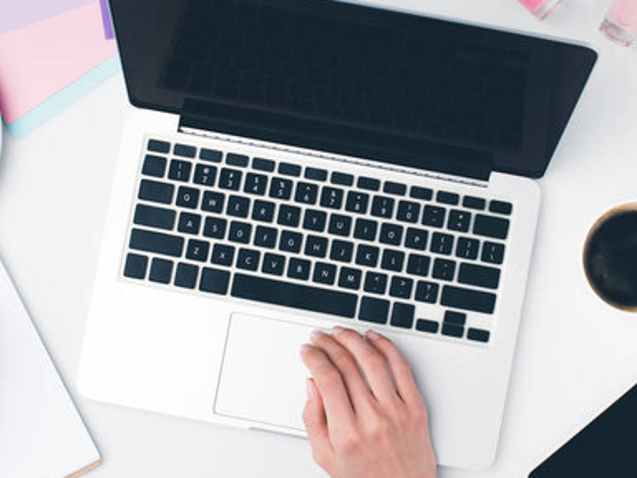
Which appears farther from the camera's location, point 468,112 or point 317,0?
point 468,112

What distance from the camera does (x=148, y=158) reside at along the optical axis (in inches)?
30.2

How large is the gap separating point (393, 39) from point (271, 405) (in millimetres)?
411

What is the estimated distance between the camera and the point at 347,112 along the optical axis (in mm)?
727

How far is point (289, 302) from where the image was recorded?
0.77 m

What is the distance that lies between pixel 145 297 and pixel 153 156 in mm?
154

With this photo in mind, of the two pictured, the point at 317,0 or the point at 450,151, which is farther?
the point at 450,151

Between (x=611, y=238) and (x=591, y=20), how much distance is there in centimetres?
26

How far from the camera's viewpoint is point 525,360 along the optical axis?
81cm

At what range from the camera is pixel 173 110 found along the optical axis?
769mm

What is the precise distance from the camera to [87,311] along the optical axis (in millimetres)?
810

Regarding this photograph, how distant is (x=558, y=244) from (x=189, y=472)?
1.61 feet

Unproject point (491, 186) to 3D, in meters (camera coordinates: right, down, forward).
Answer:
(0.19, -0.06, 0.79)

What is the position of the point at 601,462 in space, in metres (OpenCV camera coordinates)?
(0.32, 0.25, 0.80)

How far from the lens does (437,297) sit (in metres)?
0.78

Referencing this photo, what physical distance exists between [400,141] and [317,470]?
38 cm

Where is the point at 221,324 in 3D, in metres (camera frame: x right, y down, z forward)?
(-0.11, 0.09, 0.77)

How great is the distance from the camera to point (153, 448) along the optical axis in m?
0.81

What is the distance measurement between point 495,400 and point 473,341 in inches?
2.8

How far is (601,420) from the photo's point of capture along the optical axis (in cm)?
81
